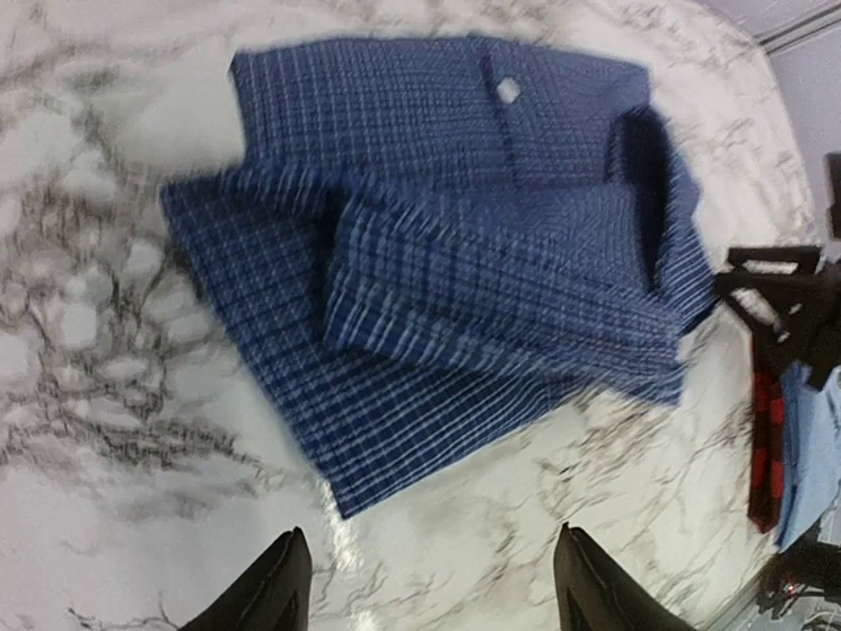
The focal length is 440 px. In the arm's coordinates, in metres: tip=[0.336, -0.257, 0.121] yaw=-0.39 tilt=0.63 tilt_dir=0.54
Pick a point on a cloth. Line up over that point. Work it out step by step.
Cloth: pixel (430, 151)
Where the gripper would land: (343, 462)
Offset right in the picture ≈ 0.045 m
Offset up in the picture ≈ 0.147 m
Picture right, in the arm's axes = (cos(yaw), sin(yaw)) = (cos(-0.39), sin(-0.39)) = (0.925, -0.380)
Picture up, in the arm's axes = (-sin(yaw), cos(yaw)) = (0.380, 0.925)
Move = offset right · picture right + offset up · picture up = 0.045 · (0.925, -0.380) + 0.147 · (0.380, 0.925) = (0.097, 0.119) m
New position = tip + move = (0.336, -0.257) + (0.097, 0.119) = (0.433, -0.138) m
Length of the move = √(0.097² + 0.119²) = 0.154 m
Lined up to begin with (within 0.02 m)? 0.154 ≥ 0.02, so no
